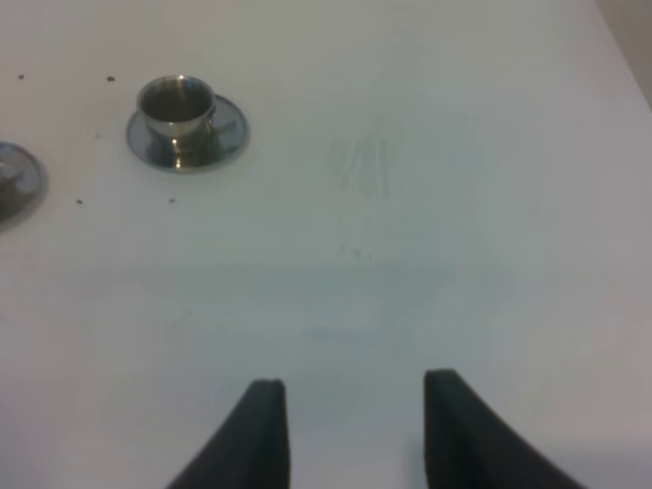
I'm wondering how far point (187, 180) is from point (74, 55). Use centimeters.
Around 19.6 centimeters.
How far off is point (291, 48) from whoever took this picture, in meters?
That's 0.603 meters.
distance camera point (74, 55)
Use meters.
About 0.579 meters.
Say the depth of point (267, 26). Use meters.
It's about 0.623 meters away.
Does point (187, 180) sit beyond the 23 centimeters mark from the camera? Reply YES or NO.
YES.
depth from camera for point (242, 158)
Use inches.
The depth is 20.0 inches.
